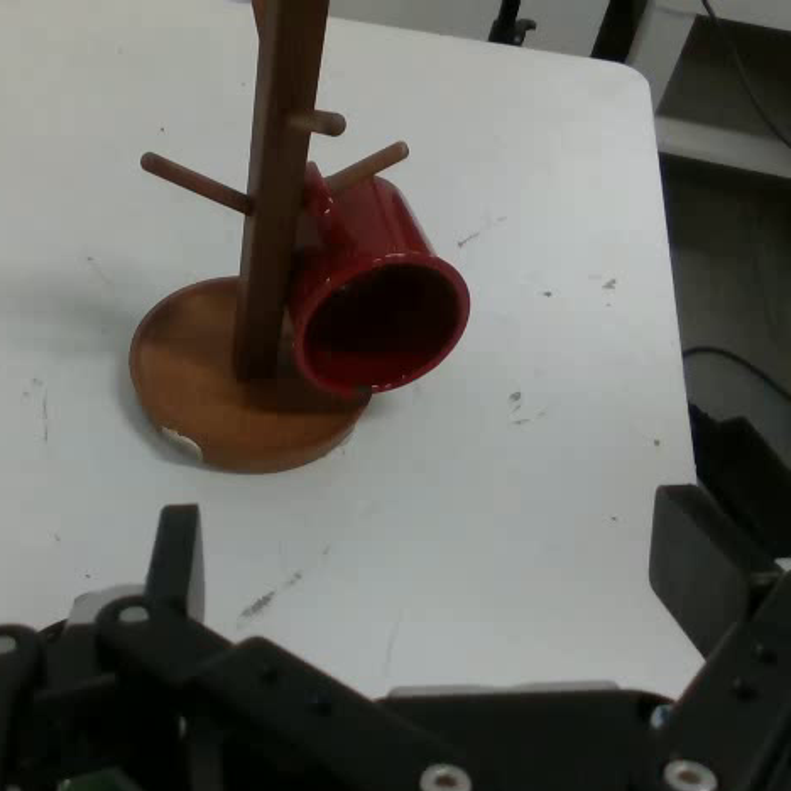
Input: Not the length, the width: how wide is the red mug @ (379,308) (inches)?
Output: Around 3.7 inches.
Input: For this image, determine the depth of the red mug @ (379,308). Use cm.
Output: Around 61.3 centimeters.
